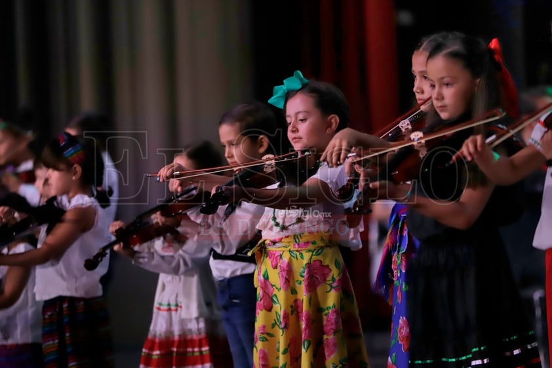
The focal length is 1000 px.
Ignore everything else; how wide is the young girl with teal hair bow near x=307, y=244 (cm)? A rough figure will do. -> 32cm
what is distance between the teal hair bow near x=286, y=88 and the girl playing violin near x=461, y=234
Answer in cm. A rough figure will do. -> 83cm
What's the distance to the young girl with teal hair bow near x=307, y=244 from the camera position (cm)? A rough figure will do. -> 307cm
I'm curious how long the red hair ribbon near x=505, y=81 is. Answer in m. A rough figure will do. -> 0.24m
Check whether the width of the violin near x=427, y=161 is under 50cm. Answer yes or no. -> Yes
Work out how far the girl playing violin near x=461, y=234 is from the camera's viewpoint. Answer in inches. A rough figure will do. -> 107in
